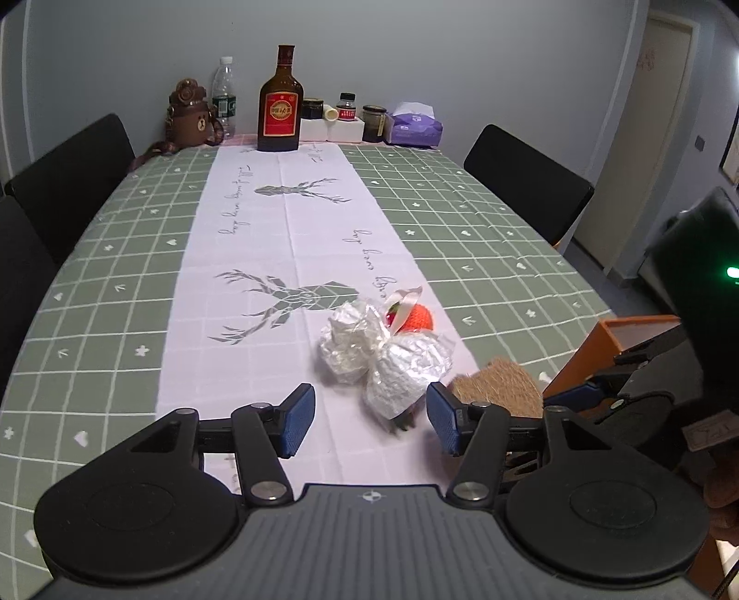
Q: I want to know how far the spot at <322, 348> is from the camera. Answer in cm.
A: 27.9cm
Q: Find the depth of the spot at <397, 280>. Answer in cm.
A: 41.0cm
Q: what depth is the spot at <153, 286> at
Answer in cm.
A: 33.3cm
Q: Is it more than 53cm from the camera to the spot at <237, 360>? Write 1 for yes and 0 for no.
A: 0
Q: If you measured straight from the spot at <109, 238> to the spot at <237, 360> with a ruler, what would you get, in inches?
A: 12.3in
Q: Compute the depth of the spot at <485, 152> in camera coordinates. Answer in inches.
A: 31.9in
